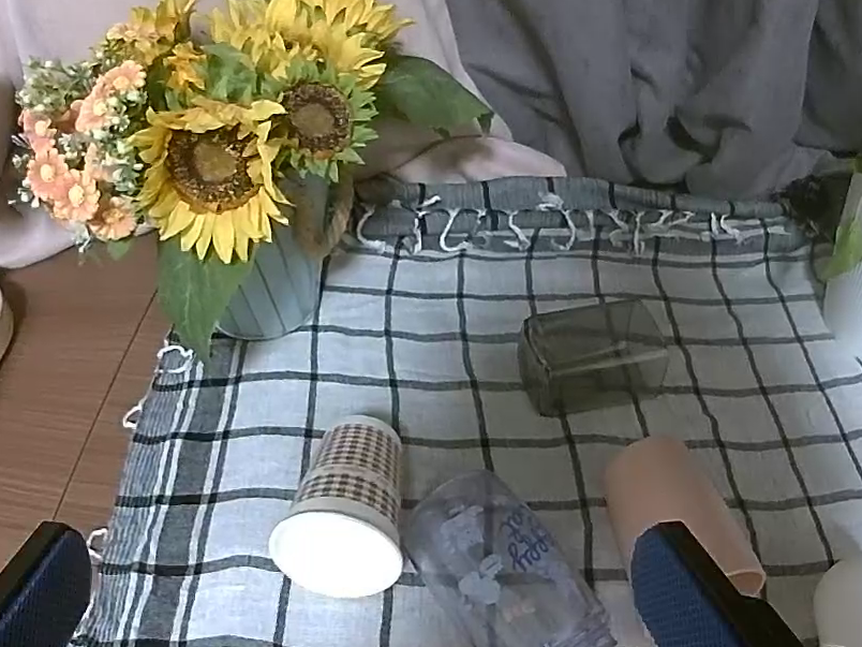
Viewed from the camera, which direction does the pink cup seen at (656, 484) move if it trades places with the patterned paper cup seen at (335, 542): left or right?
Answer:
Left
Imagine a barrier running down the right edge of the frame. Which would be nearer to it sideways, the pink cup seen at (656, 484) or the patterned paper cup seen at (335, 542)?
Answer:
The pink cup
